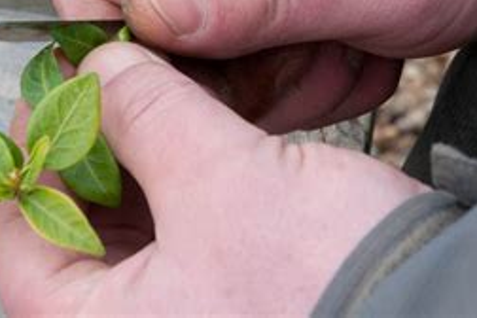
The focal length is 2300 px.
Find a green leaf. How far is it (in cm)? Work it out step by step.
Location: (69, 120)
Opposite edges: (48, 167), (88, 74)
Size in the image = √((88 - 48)² + (167 - 74)²) = 101 px
Real size ≈ 2.2 cm
Depth = focal length × real size / size in the image = 2300 × 2.2 / 101 = 50.1 cm
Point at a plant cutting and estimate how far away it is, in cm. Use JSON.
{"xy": [57, 108], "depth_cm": 51.5}
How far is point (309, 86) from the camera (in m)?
0.632
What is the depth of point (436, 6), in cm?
61.1
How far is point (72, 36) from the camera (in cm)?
56.2
